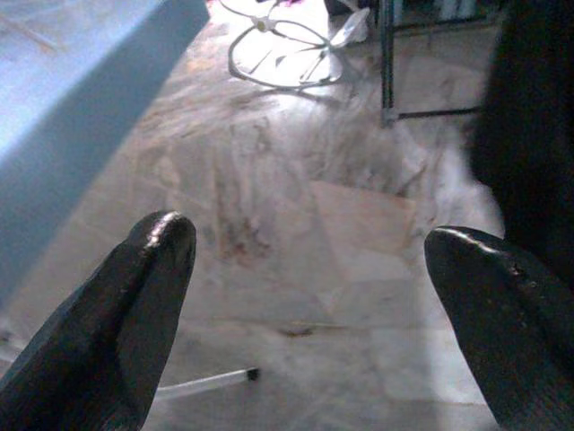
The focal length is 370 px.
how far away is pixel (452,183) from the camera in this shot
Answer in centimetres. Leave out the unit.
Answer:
104.6
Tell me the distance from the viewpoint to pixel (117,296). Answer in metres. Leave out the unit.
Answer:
0.062
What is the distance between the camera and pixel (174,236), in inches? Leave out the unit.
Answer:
3.3
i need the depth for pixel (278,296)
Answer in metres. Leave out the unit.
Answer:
0.896
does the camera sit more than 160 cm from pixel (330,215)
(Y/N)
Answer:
N
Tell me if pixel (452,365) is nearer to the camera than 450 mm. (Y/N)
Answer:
N
